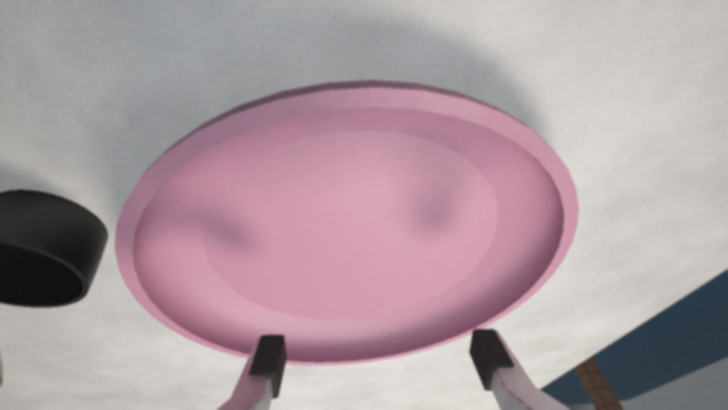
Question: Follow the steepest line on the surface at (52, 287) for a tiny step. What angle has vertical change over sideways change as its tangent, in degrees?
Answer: 85 degrees

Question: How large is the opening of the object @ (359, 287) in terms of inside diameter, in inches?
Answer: 6.3 inches

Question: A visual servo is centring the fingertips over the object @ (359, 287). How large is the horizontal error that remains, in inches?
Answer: 0.3 inches

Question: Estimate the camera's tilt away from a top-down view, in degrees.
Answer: 46 degrees

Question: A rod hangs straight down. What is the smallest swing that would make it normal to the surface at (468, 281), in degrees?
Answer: 21 degrees

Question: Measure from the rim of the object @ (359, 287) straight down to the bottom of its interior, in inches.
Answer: 0.7 inches

